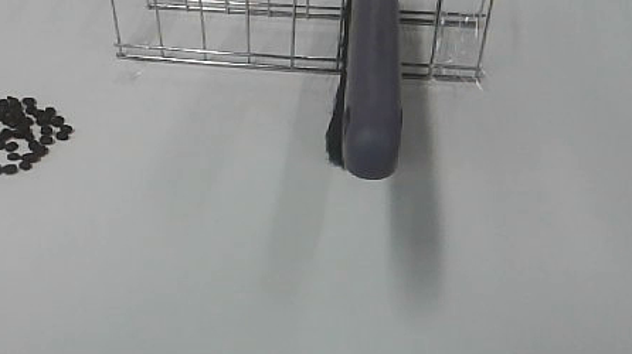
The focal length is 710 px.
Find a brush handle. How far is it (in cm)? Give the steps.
Position in the image: (371, 128)
Opposite edges: (347, 72), (400, 72)
Size in the image = 400 - 347 = 53 px
True size ≈ 2.6 cm
Depth = focal length · true size / size in the image = 710 · 2.6 / 53 = 34.8 cm
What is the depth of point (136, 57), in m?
0.59
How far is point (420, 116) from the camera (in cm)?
53.3
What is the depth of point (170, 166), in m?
0.51
